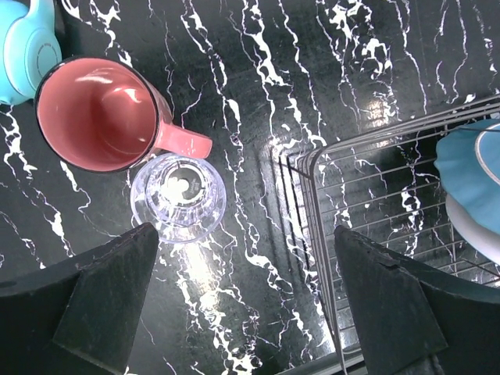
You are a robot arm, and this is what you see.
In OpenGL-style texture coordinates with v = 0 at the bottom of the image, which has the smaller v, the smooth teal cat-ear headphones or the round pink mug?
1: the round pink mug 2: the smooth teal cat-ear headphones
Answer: 1
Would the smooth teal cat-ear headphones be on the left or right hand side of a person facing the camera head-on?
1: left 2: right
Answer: 2
